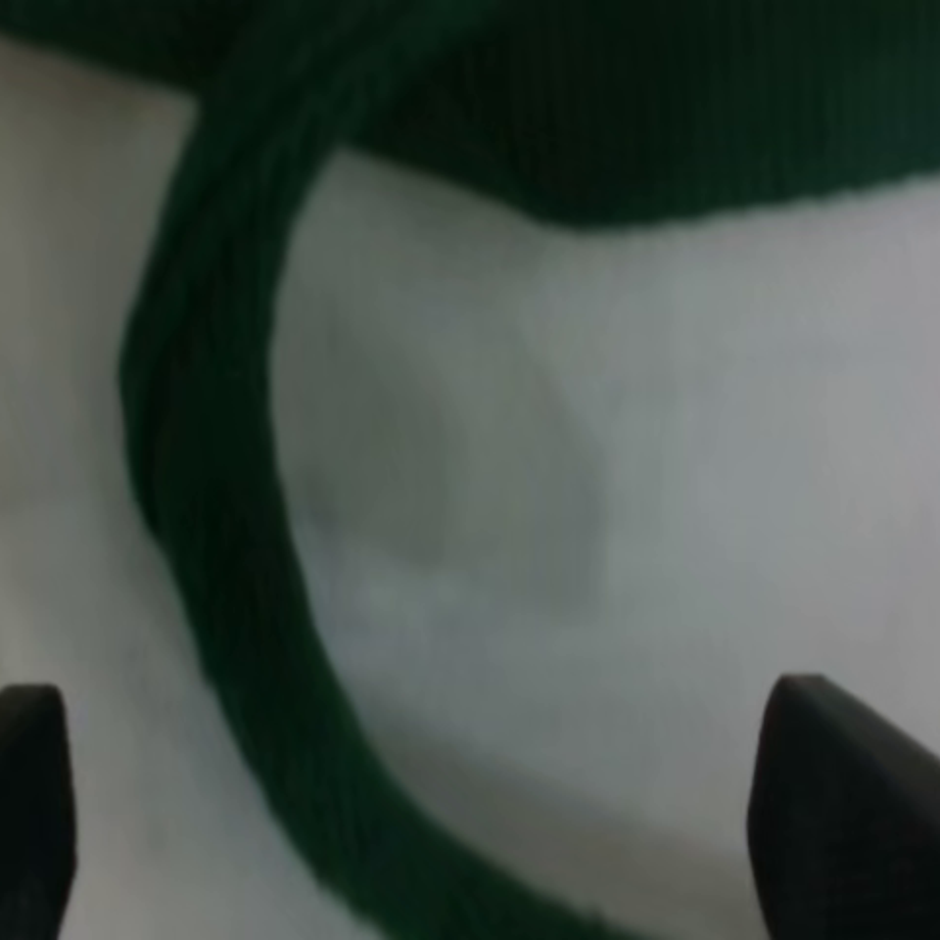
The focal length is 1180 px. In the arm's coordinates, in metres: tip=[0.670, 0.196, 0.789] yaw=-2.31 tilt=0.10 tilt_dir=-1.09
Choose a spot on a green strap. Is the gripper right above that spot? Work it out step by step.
Green strap: pixel (576, 108)
Where the gripper would land: (387, 542)
Error right in the image ≈ 0.025 m
Error up in the image ≈ 0.065 m
Image right, in the arm's axes = (cos(yaw), sin(yaw)) = (cos(-2.31), sin(-2.31)) = (-0.674, -0.739)
Image up, in the arm's axes = (-sin(yaw), cos(yaw)) = (0.739, -0.674)
Move = error right × image right + error up × image up = 0.025 × (-0.674, -0.739) + 0.065 × (0.739, -0.674) = (0.031, -0.062) m
New position = tip + move = (0.670, 0.196) + (0.031, -0.062) = (0.701, 0.134) m
Length of the move = √(0.031² + (-0.062)²) = 0.069 m
Lined up (within 0.02 m)? 0.069 ≥ 0.02, so no
